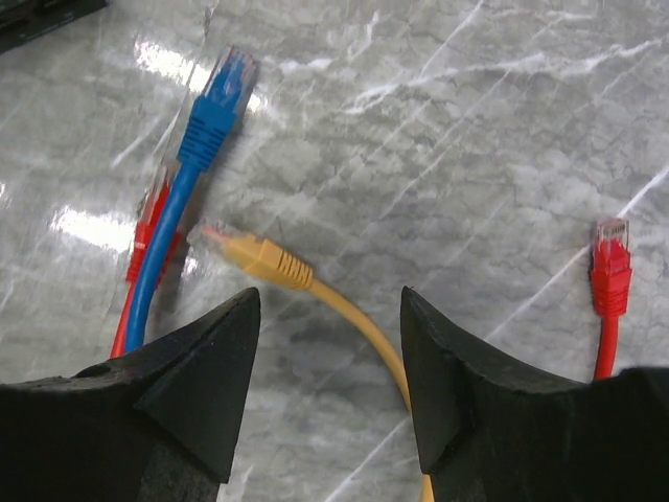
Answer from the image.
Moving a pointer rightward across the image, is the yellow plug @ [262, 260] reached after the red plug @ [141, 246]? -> yes
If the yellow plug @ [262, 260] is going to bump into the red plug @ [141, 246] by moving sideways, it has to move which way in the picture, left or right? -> left
